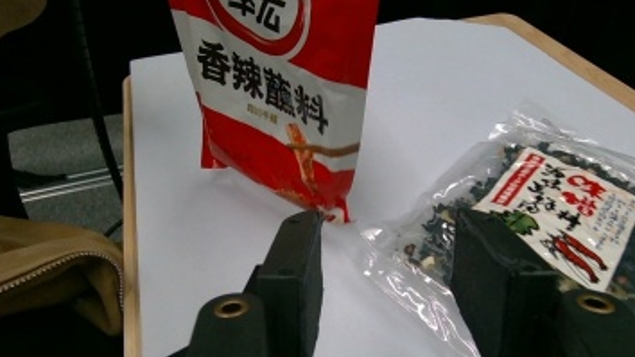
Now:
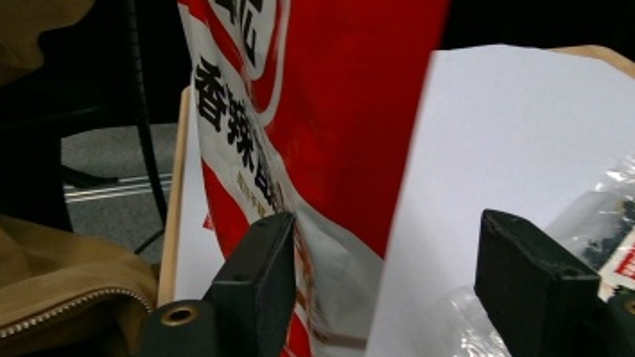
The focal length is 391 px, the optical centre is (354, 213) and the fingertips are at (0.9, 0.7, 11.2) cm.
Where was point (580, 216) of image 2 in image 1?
[470, 162]
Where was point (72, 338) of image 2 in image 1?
[55, 298]
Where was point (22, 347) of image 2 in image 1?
[15, 303]
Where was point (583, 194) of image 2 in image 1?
[476, 144]
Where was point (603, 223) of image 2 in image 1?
[488, 166]
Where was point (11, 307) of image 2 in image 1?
[1, 270]
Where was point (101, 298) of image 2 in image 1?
[76, 260]
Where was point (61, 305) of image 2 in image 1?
[44, 266]
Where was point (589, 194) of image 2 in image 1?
[480, 144]
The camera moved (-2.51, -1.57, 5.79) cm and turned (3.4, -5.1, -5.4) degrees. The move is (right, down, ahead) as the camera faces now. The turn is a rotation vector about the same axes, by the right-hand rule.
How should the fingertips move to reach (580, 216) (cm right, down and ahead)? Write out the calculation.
Same point in image 1: (470, 162)
Lens distortion: small
Corrected for the turn = (470, 162) rotated by (-3.4, 5.1, 5.4) degrees = (512, 197)
Disparity in x = 512 − 580 = -68 px
Pixels from centre = 512 − 354 = 158 px
Depth = (focal length × move right − pixels from centre × move ahead) ÷ disparity = (391 × (-2.51) − 158 × 5.79) ÷ (-68) = (-981.41 − 914.82) ÷ (-68) = -1896.23 ÷ (-68) = 27.9 cm
Right of the camera = (x − centre x) × depth ÷ focal length = (580 − 354) × 27.9 ÷ 391 = 16.1 cm
Down from the camera = (y − centre y) × depth ÷ focal length = (216 − 213) × 27.9 ÷ 391 = 0.2 cm
From the fingertips = (right, down, depth) − fingertips = (16.1, 0.2, 27.9) − (0.9, 0.7, 11.2) = (15.2, -0.5, 16.7) cm
Between the fingers? no
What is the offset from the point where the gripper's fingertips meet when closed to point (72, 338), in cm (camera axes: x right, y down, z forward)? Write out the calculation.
Same point in image 1: (55, 298)
Lens distortion: small
Corrected for the turn = (55, 298) rotated by (-3.4, 5.1, 5.4) degrees = (96, 291)
Disparity in y = 291 − 338 = -47 px
Pixels from centre = 291 − 213 = 78 px
Depth = (focal length × move down − pixels from centre × move ahead) ÷ disparity = (391 × (-1.57) − 78 × 5.79) ÷ (-47) = (-613.87 − 451.62) ÷ (-47) = -1065.49 ÷ (-47) = 22.7 cm
Right of the camera ≈ -16.5 cm
Down from the camera ≈ 7.3 cm
From the fingertips = (right, down, depth) − fingertips = (-16.5, 7.3, 22.7) − (0.9, 0.7, 11.2) = (-17.4, 6.6, 11.5) cm
Between the fingers? no
